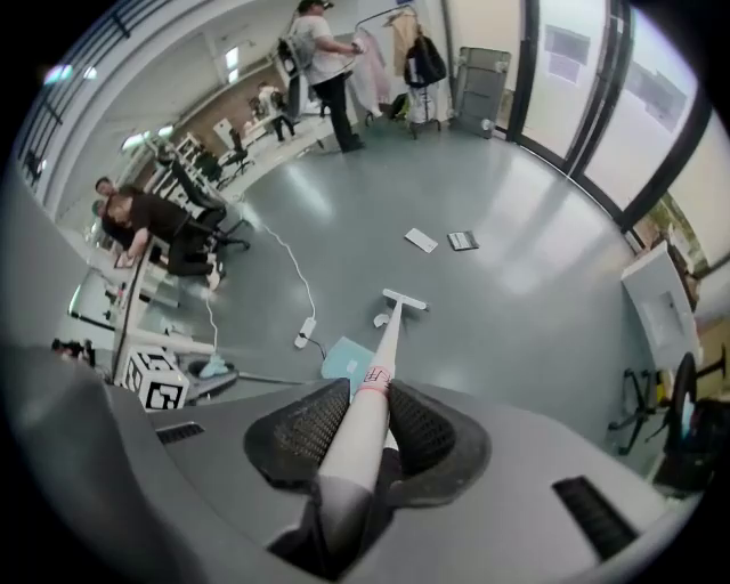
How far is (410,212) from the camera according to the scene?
1.196 meters

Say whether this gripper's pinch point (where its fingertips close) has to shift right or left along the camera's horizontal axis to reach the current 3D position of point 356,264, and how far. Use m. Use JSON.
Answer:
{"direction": "left", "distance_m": 0.069}

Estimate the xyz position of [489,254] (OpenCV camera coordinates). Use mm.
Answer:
(781, -257, 960)

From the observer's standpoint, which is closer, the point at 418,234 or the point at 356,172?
the point at 418,234

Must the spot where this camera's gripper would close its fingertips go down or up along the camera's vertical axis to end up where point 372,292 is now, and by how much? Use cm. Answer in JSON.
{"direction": "up", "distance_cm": 6.7}

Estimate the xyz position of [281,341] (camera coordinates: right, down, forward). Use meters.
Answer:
(-0.571, 0.308, 1.048)

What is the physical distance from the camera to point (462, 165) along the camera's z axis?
4.258ft

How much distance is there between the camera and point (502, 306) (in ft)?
2.769

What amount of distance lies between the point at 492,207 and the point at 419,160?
0.872 meters

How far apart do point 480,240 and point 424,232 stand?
0.384 metres

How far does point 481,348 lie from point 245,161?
224.68 inches

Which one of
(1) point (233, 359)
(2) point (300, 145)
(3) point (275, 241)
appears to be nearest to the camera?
(1) point (233, 359)

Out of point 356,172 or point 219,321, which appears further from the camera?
point 356,172

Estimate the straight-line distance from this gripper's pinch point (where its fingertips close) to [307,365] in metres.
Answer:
0.993

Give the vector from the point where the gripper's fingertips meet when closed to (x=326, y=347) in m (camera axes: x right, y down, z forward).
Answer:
(-0.234, 0.254, 0.867)

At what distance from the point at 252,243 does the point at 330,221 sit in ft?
2.757

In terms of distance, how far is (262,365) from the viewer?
1016mm

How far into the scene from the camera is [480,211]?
1.084 meters

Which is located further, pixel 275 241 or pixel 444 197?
pixel 275 241

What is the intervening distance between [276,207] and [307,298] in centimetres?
121.9

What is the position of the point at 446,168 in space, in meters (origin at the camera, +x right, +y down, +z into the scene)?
(0.731, -1.181, 1.317)

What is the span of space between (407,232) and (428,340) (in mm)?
726

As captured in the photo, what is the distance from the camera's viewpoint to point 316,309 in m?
1.072

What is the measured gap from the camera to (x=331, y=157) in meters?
1.763

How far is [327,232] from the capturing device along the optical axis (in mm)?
1289

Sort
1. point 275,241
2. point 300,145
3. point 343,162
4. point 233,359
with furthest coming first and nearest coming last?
point 300,145 → point 343,162 → point 275,241 → point 233,359

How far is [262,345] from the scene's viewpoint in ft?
3.504
